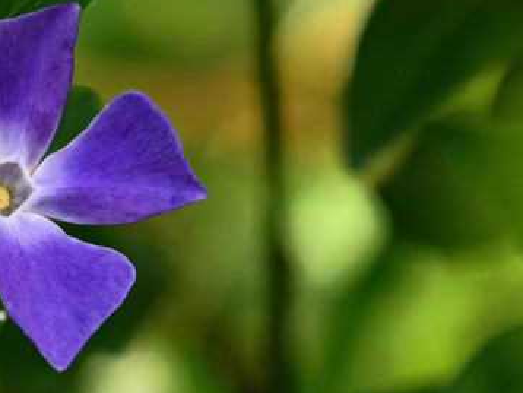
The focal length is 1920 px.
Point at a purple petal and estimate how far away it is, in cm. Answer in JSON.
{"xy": [117, 168], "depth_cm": 24.4}
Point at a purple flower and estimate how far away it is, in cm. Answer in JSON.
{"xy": [12, 183], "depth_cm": 25.6}
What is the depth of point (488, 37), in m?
0.337
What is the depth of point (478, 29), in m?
0.340
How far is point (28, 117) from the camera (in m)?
0.248
